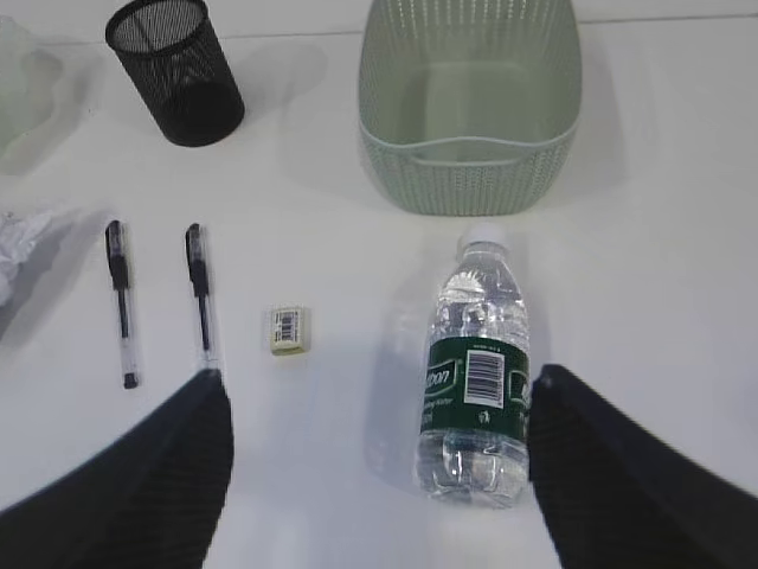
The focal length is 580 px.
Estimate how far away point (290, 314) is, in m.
0.407
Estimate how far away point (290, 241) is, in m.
0.457
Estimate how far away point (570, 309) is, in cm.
39.9
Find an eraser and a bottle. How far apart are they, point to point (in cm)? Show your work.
Eraser: at (287, 328), depth: about 40.1 cm
Bottle: at (476, 379), depth: about 31.9 cm
Gap across the image: about 11.9 cm
Depth gap = 40.1 - 31.9 = 8.2 cm
Straight-line distance = sqrt(gap across the image^2 + depth gap^2) = sqrt(11.9^2 + 8.2^2) = 14.5 cm
